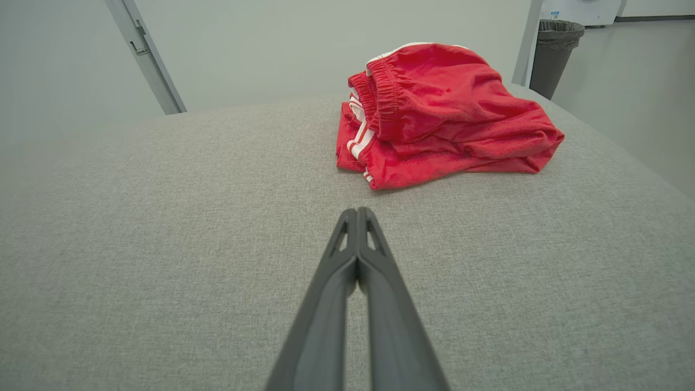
Query: how far away is the spot at pixel (96, 275) from the dark waste bin at (555, 54)
(in mm)
Result: About 1247 millimeters apart.
Query: Compare the depth of the gathered elastic waistband at (386, 92) and the dark waste bin at (555, 54). Which is farther?
Result: Probably the dark waste bin.
Query: Which is further into the scene, the spot at pixel (151, 106) or the spot at pixel (539, 357)?
Result: That's the spot at pixel (151, 106).
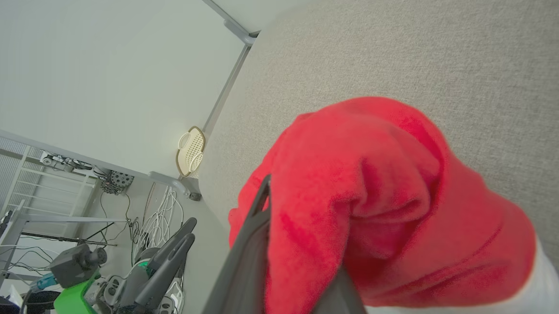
Query: how far away is the spot at pixel (455, 32) from the spot at pixel (142, 214)
(in mm)
Result: About 1895 millimeters apart.
Query: Compare the depth of the spot at pixel (193, 98) and the spot at pixel (455, 32). Which is farther?
Result: Probably the spot at pixel (193, 98).
Query: Which is further into the scene, the spot at pixel (58, 56) or the spot at pixel (242, 46)?
Result: That's the spot at pixel (242, 46).
